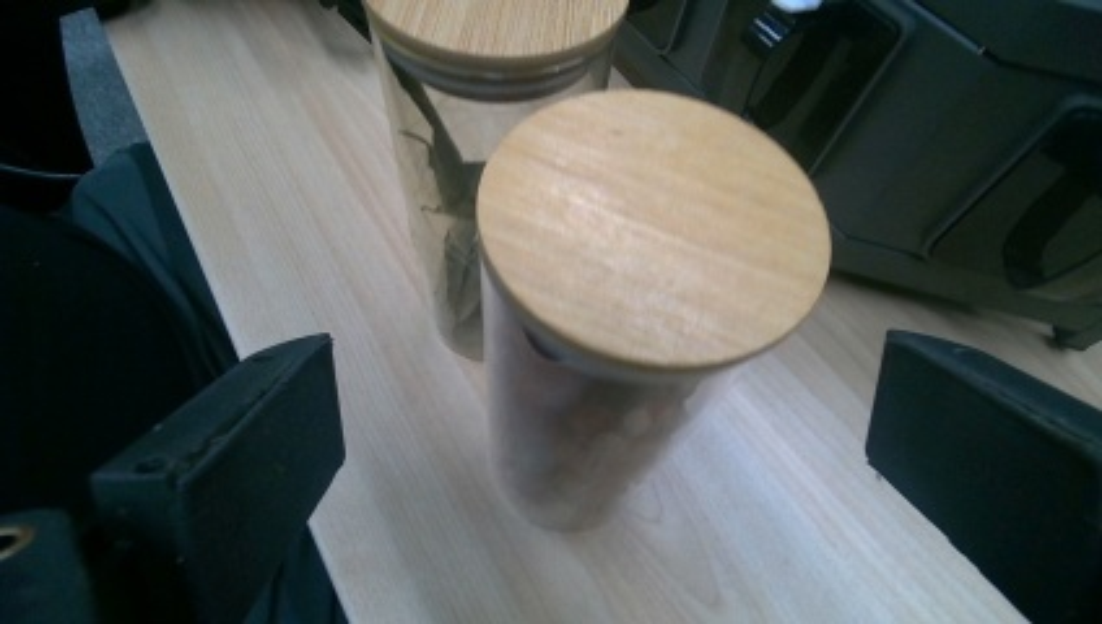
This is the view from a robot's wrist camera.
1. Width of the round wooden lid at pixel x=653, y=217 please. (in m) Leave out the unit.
0.065
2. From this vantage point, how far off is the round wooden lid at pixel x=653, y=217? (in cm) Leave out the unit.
10.5
